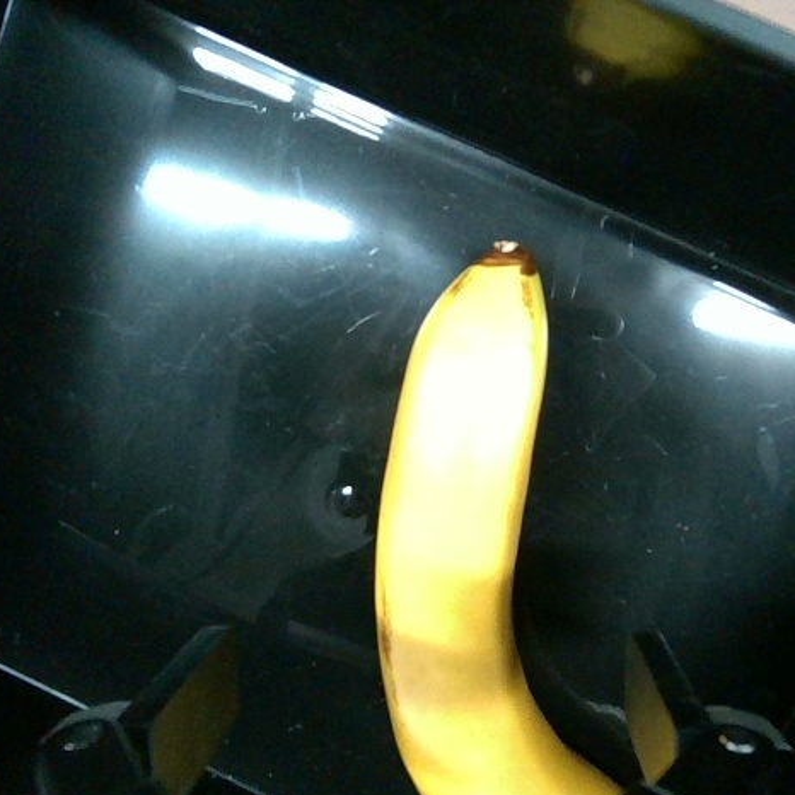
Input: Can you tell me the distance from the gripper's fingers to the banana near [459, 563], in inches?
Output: 1.1 in away.
